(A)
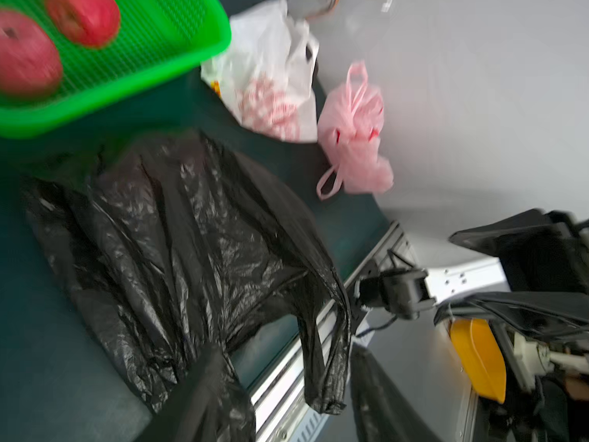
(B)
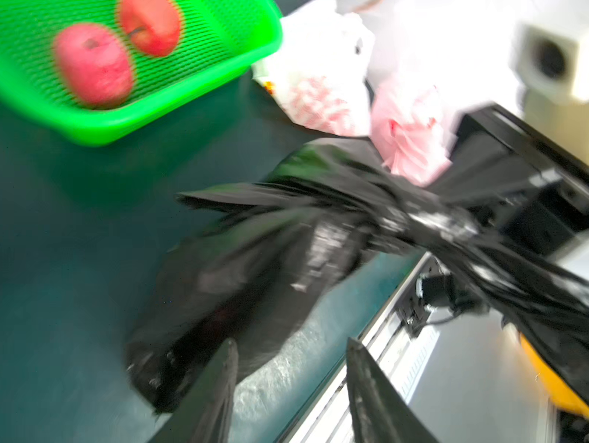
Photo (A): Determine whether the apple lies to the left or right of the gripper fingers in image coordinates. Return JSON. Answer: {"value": "left"}
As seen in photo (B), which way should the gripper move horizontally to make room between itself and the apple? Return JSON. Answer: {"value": "right"}
